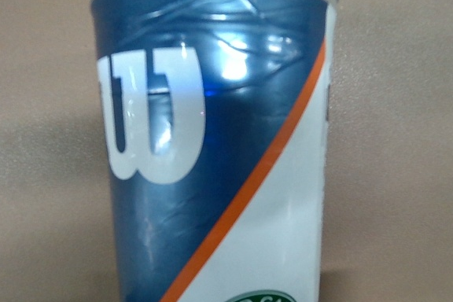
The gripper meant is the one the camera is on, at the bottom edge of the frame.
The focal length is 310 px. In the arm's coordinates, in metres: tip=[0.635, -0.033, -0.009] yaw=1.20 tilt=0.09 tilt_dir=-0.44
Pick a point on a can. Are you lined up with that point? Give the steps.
Can: at (218, 177)
Spot straight below the gripper: (227, 297)
Gap right in the picture ≈ 0.005 m, ignoring height (the point only appears left of the landing spot because of the viewpoint)
Gap up in the picture ≈ 0.079 m
Picture right, in the arm's axes = (cos(yaw), sin(yaw)) = (cos(1.20), sin(1.20)) = (0.362, 0.932)
Picture up, in the arm's axes = (-sin(yaw), cos(yaw)) = (-0.932, 0.362)
Move = gap right * picture right + gap up * picture up = 0.005 * (0.362, 0.932) + 0.079 * (-0.932, 0.362) = (-0.072, 0.033) m
New position = tip + move = (0.635, -0.033) + (-0.072, 0.033) = (0.563, 0.000) m
Length of the move = sqrt((-0.072)^2 + 0.033^2) = 0.079 m
Lined up (within 0.02 m)? 0.079 >= 0.02, so no
